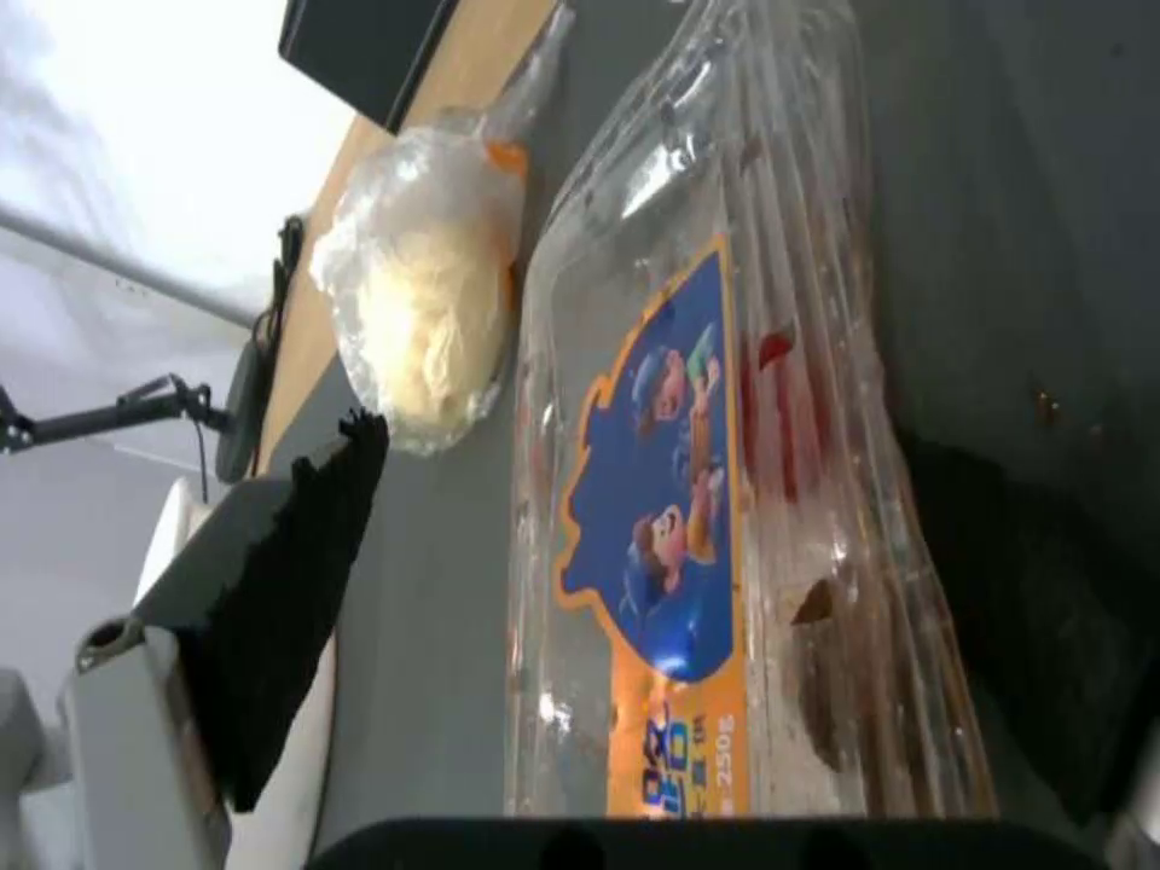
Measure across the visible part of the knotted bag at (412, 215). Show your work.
Actual span ≈ 8.2 cm
Endpoints: (340, 202), (521, 237)
Apparent span = √((521 − 340)² + (237 − 202)²) = 184 px
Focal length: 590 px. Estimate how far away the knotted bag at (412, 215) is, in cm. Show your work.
Distance from the camera = focal length × actual span ÷ apparent span = 590 × 8.2 ÷ 184 = 26.3 cm
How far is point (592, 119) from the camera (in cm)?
24.3
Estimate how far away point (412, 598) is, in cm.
28.5
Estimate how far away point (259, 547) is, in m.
0.081
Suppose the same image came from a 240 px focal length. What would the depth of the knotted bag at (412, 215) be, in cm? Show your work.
Distance from the camera = focal length × actual span ÷ apparent span = 240 × 8.2 ÷ 184 = 10.7 cm
